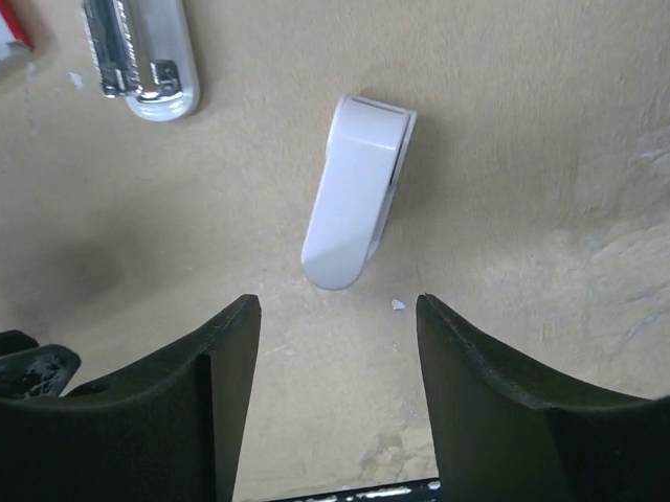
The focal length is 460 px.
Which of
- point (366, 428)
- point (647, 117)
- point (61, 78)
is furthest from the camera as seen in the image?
point (366, 428)

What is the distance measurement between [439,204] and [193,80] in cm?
10.7

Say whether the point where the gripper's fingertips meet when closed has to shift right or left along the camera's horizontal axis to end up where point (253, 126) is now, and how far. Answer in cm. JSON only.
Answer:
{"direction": "left", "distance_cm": 3.3}

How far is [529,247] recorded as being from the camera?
18.0 cm

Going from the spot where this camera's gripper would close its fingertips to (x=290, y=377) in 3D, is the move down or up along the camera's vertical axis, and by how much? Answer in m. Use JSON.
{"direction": "down", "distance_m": 0.044}

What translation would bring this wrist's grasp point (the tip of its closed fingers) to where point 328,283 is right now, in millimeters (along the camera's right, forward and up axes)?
(-3, 6, 6)

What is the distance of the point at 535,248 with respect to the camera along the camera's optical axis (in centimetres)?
18.0

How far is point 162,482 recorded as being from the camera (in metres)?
0.07

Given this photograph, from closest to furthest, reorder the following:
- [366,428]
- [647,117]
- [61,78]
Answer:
[647,117] → [61,78] → [366,428]

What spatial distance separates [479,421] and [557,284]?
122 millimetres

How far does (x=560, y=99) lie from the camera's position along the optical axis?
0.529ft

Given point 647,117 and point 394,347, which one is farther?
point 394,347

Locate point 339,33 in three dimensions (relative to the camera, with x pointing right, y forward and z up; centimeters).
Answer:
(0.2, 16.7, 8.0)

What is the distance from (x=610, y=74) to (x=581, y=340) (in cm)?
10.5

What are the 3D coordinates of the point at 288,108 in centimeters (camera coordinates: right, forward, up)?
(-1.8, 17.9, 5.6)

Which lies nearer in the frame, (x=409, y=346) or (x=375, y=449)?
(x=409, y=346)

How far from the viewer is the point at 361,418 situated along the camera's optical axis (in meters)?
0.22

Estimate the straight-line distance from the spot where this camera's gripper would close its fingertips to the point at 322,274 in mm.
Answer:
12

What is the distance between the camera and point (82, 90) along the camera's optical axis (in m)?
0.19

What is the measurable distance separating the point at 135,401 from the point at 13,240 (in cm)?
20.7

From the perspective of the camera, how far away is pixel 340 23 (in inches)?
6.55

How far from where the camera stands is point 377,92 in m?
0.17

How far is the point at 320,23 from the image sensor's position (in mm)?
168

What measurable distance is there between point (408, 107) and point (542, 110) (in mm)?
48

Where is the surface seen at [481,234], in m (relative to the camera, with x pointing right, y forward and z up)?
(0.059, 0.182, 0.006)

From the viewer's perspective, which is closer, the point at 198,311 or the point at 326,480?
the point at 198,311

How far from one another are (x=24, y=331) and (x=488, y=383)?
0.828 ft
